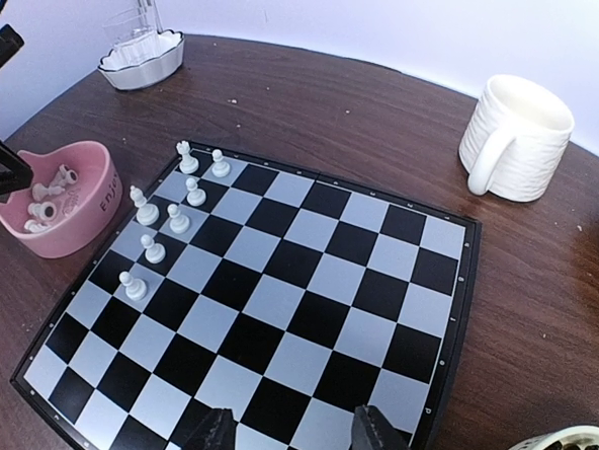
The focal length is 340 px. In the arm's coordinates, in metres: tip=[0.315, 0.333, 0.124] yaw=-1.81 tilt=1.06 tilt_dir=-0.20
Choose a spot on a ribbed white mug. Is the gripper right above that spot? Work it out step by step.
Ribbed white mug: at (520, 127)
Where the gripper would land: (308, 443)
Error right in the image ≈ 0.184 m
Error up in the image ≈ 0.193 m
Image right, in the arm's axes = (cos(yaw), sin(yaw)) = (cos(-1.81), sin(-1.81)) = (-0.237, -0.972)
Image up, in the arm's axes = (-sin(yaw), cos(yaw)) = (0.972, -0.237)
Move = error right × image right + error up × image up = 0.184 × (-0.237, -0.972) + 0.193 × (0.972, -0.237) = (0.144, -0.225) m
New position = tip + move = (0.315, 0.333) + (0.144, -0.225) = (0.459, 0.108) m
Distance to move = √(0.144² + (-0.225)²) = 0.267 m
Lined up (within 0.02 m)? 0.267 ≥ 0.02, so no
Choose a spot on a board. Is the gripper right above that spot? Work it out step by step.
Board: at (311, 296)
Where the gripper would land: (308, 443)
Error right in the image ≈ 0.005 m
Error up in the image ≈ 0.093 m
Image right, in the arm's axes = (cos(yaw), sin(yaw)) = (cos(-1.81), sin(-1.81)) = (-0.237, -0.972)
Image up, in the arm's axes = (-sin(yaw), cos(yaw)) = (0.972, -0.237)
Move = error right × image right + error up × image up = 0.005 × (-0.237, -0.972) + 0.093 × (0.972, -0.237) = (0.089, -0.027) m
New position = tip + move = (0.315, 0.333) + (0.089, -0.027) = (0.404, 0.306) m
Distance to move = √(0.089² + (-0.027)²) = 0.093 m
Lined up (within 0.02 m)? 0.093 ≥ 0.02, so no
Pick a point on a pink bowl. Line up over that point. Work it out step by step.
Pink bowl: at (88, 203)
Where the gripper would land: (308, 443)
Error right in the image ≈ -0.180 m
Error up in the image ≈ 0.173 m
Image right, in the arm's axes = (cos(yaw), sin(yaw)) = (cos(-1.81), sin(-1.81)) = (-0.237, -0.972)
Image up, in the arm's axes = (-sin(yaw), cos(yaw)) = (0.972, -0.237)
Move = error right × image right + error up × image up = -0.180 × (-0.237, -0.972) + 0.173 × (0.972, -0.237) = (0.211, 0.134) m
New position = tip + move = (0.315, 0.333) + (0.211, 0.134) = (0.526, 0.467) m
Distance to move = √(0.211² + 0.134²) = 0.250 m
Lined up to begin with (within 0.02 m)? 0.250 ≥ 0.02, so no
